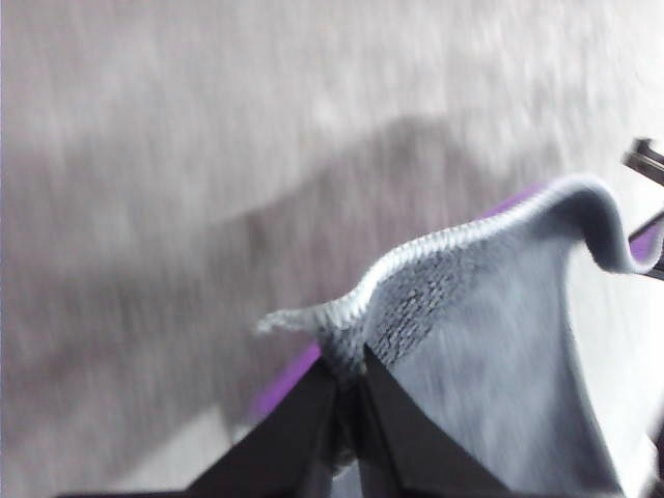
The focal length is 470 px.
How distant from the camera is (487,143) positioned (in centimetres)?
21.6

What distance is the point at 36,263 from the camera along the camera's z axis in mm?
91

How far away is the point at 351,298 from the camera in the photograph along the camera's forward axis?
0.11 m

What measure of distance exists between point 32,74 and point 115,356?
0.06m

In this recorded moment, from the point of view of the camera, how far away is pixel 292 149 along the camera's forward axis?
135 millimetres

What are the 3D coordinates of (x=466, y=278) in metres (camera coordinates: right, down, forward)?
(0.052, 0.013, 0.204)

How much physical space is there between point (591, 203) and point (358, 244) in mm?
192

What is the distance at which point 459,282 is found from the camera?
0.654 feet

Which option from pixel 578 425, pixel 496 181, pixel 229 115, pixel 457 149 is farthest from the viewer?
pixel 578 425

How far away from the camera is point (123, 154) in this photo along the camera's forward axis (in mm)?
102

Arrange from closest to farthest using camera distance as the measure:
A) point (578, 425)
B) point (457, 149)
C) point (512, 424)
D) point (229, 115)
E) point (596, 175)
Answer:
point (229, 115) → point (457, 149) → point (512, 424) → point (578, 425) → point (596, 175)

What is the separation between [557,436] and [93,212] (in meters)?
0.28

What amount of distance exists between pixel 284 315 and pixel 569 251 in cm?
22.9

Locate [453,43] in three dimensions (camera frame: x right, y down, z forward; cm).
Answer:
(4.4, -8.4, 19.4)

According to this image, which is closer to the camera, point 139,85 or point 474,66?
point 139,85

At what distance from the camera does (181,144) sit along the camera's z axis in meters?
0.11

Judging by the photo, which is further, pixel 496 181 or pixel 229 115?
pixel 496 181

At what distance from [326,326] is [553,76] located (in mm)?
235

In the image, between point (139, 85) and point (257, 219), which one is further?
point (257, 219)

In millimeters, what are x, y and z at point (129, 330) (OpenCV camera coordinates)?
(-47, 18, 104)

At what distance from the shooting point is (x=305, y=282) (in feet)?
0.46

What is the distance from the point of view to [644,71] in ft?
1.38

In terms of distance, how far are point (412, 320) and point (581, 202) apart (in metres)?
0.16
